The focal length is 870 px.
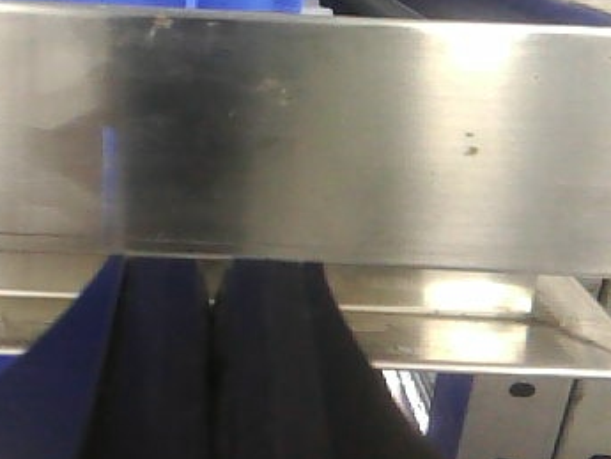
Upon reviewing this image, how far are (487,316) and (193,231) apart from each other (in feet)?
0.31

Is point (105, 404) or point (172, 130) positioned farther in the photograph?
point (172, 130)

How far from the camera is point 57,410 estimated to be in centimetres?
7.6

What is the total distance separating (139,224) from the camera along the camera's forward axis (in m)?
0.23

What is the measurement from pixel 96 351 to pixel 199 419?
14 millimetres

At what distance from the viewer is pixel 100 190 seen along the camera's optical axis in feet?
0.74

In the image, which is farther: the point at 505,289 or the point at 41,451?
the point at 505,289

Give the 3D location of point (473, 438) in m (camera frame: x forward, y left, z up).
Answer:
(0.460, -0.081, -0.101)

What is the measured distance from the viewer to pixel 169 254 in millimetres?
232

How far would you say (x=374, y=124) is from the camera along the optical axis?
228 millimetres

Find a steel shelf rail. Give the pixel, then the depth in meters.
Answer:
(181, 124), 0.222 meters

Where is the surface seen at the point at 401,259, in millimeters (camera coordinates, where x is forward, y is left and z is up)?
(242, -25, -8)

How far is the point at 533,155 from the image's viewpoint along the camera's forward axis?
238 millimetres

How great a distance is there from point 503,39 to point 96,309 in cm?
15.6

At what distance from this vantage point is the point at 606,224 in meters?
0.25

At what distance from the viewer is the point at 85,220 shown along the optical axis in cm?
22.9

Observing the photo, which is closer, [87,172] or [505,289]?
[87,172]

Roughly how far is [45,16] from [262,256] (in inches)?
3.31
